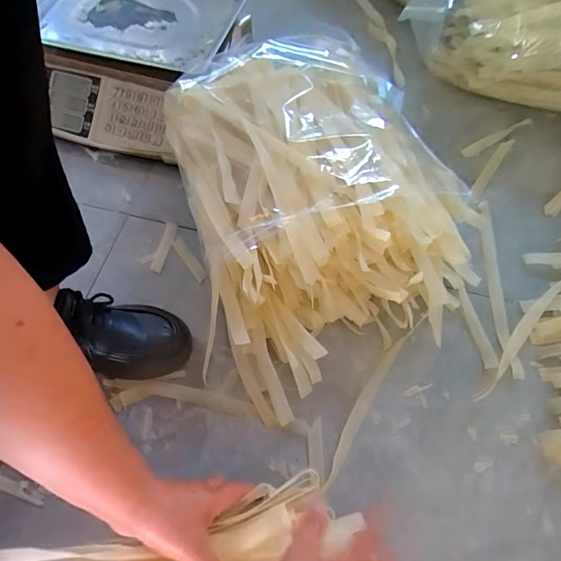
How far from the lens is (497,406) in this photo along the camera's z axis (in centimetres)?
51.5

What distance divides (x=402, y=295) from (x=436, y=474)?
21.4cm

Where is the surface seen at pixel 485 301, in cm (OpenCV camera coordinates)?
(29.1, 3.0, 57.8)

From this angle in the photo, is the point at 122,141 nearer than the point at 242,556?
No

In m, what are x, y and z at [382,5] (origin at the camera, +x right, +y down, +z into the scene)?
(0.214, -0.577, 0.859)

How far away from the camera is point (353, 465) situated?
0.48 meters

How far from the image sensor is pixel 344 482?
1.559ft

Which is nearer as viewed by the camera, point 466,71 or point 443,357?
point 443,357

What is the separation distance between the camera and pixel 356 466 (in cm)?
48.1

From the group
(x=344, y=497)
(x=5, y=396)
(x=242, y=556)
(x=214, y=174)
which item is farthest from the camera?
(x=214, y=174)

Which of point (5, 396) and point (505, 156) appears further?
point (505, 156)

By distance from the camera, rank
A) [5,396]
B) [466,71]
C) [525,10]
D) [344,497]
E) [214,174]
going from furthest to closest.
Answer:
1. [466,71]
2. [525,10]
3. [214,174]
4. [344,497]
5. [5,396]

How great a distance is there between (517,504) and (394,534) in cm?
15.0

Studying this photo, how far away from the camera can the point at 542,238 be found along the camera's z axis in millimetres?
628

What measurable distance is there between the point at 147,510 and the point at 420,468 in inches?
12.34

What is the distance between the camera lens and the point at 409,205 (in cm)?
47.4

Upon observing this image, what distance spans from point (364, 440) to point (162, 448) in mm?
242

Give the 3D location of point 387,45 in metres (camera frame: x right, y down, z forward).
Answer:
(0.215, -0.471, 0.818)

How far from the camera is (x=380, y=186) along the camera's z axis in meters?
0.48

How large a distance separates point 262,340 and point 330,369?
0.11m

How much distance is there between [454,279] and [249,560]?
39.1cm

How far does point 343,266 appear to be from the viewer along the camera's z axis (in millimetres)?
502

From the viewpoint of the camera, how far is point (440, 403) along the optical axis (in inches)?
20.31
